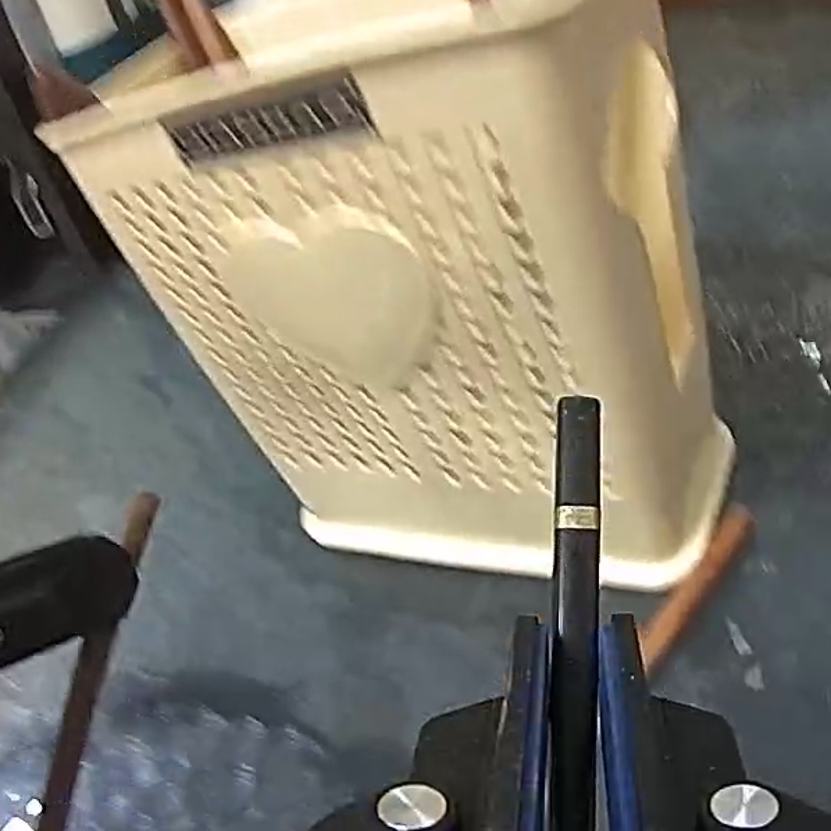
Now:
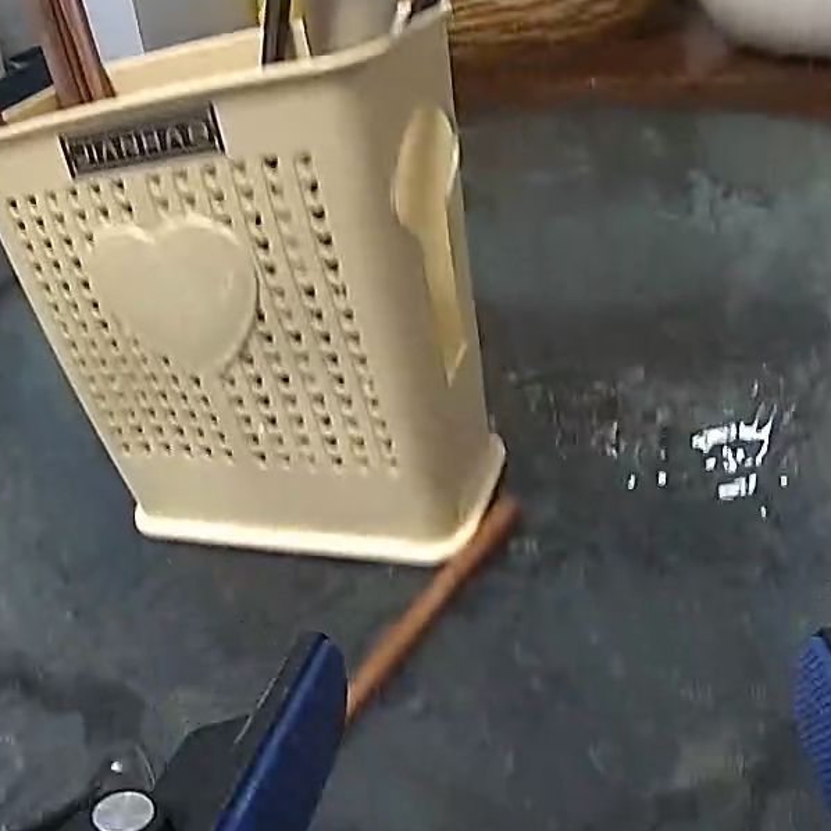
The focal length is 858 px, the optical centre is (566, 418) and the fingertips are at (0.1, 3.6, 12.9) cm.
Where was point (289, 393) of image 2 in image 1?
[480, 407]
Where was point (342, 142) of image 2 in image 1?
[532, 117]
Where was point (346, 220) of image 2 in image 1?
[544, 210]
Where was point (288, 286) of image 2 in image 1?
[473, 289]
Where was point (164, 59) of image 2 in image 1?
[304, 5]
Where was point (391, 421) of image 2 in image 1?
[607, 437]
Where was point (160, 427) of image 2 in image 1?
[326, 436]
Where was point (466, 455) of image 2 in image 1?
[688, 454]
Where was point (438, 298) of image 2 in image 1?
[660, 287]
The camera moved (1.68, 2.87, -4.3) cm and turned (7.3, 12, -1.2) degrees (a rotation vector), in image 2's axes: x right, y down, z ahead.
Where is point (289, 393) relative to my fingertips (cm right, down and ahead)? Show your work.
In image 1: (480, 407)
Lens distortion: small
Corrected for the turn = (480, 407) rotated by (-7.3, -12, 1.2) degrees = (289, 515)
Disparity in y = 515 − 393 = 122 px
Pixels from centre = 515 − 418 = 97 px
Depth = (focal length × move down − pixels from centre × move ahead) / disparity = (858 × 2.87 − 97 × (-4.3)) / 122 = (2462.46 − (-417.1)) / 122 = 2879.56 / 122 = 23.6 cm
Right of the camera ≈ -7.9 cm
Down from the camera ≈ -0.7 cm
Offset = (right, down, depth) − fingertips = (-7.9, -0.7, 23.6) − (0.1, 3.6, 12.9) = (-8.0, -4.3, 10.7) cm
Between the fingers? no
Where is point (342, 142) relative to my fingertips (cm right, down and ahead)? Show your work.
In image 1: (532, 117)
Lens distortion: too large to triangulate
Depth by eye ≈ 18.1 cm
Right of the camera ≈ -5.0 cm
Down from the camera ≈ -6.2 cm
Offset = (right, down, depth) − fingertips = (-5.0, -6.2, 18.1) − (0.1, 3.6, 12.9) = (-5.1, -9.8, 5.2) cm
Between the fingers? no
